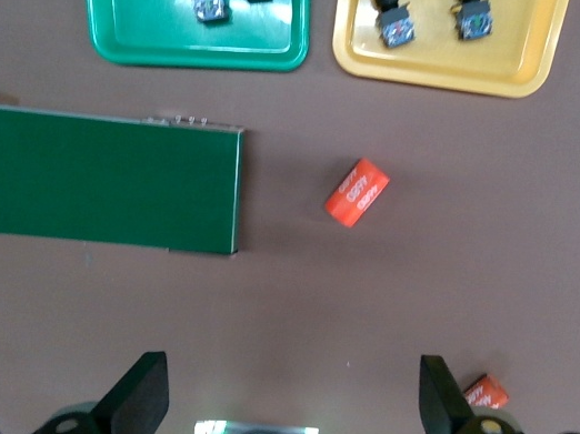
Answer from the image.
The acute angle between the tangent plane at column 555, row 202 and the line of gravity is 90 deg.
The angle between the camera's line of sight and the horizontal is 72 deg.
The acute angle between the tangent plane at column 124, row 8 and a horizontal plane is 1 deg.
